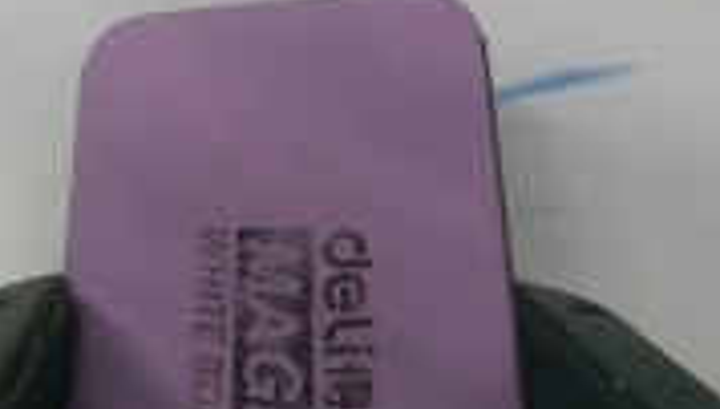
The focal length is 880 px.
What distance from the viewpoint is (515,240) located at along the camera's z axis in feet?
0.435

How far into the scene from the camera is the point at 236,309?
0.085 meters

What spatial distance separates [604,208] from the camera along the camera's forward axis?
135mm

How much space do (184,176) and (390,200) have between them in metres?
0.021

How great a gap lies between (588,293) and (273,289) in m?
0.059

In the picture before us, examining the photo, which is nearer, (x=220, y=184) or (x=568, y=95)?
(x=220, y=184)

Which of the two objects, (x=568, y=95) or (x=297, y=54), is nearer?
(x=297, y=54)

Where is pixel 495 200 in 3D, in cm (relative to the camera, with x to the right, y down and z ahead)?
(1.3, 0.0, 9.0)

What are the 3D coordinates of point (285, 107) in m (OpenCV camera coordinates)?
(-0.008, -0.010, 0.094)

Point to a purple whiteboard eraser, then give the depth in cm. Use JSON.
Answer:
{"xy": [305, 406], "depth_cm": 8.1}

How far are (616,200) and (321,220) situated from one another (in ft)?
0.202

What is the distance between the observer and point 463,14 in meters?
0.100

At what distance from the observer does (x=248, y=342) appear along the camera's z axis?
0.084 m

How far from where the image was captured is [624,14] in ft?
0.494

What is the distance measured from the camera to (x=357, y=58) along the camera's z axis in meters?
0.097

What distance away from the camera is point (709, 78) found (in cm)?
14.5

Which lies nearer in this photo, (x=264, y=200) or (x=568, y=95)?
(x=264, y=200)
